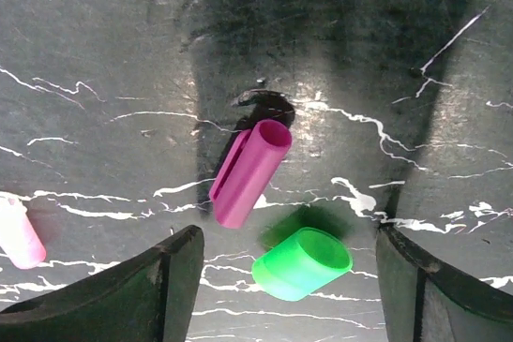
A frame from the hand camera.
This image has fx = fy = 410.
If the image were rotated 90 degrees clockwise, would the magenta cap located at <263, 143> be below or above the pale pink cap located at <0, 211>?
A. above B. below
B
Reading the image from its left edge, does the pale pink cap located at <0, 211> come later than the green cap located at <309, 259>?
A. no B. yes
A
